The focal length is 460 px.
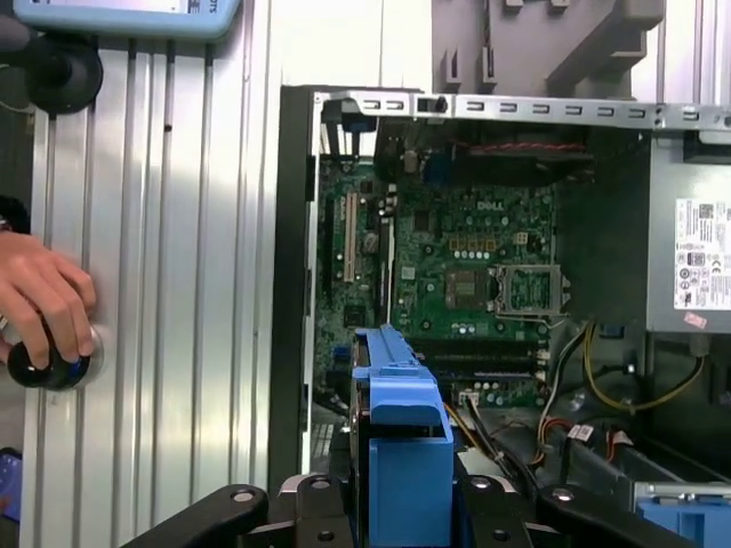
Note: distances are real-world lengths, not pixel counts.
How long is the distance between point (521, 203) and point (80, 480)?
0.535m

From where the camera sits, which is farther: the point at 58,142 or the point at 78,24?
the point at 58,142

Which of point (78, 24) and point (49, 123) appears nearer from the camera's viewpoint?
point (78, 24)

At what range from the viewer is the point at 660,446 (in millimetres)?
403

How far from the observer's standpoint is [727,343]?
1.159 ft

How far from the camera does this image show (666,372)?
433 mm

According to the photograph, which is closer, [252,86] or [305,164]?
[305,164]

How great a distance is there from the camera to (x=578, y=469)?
0.385 meters

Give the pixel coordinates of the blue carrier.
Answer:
(400, 424)

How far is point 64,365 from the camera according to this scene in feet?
1.393

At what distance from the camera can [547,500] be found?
106 millimetres

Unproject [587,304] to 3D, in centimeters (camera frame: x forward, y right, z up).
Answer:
(39.4, 19.7, -2.2)

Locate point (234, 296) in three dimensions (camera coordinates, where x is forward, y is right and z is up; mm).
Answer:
(470, -133, -18)

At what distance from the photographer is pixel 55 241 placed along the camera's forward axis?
0.467m

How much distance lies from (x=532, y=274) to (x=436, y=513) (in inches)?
14.99

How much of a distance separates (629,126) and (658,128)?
0.069ft

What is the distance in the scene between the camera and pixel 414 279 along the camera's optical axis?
0.453 m

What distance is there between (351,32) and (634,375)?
46.4cm
